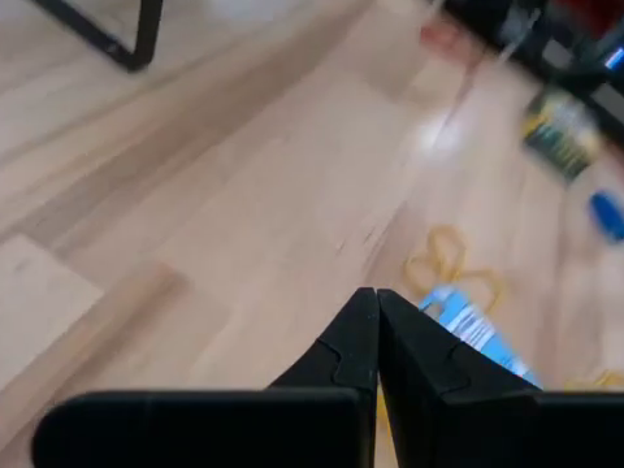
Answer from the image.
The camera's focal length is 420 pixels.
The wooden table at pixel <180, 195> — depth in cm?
21.4
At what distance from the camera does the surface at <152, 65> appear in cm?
25.5
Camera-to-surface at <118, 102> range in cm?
23.0
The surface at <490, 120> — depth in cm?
41.4
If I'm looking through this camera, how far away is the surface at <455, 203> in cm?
31.2
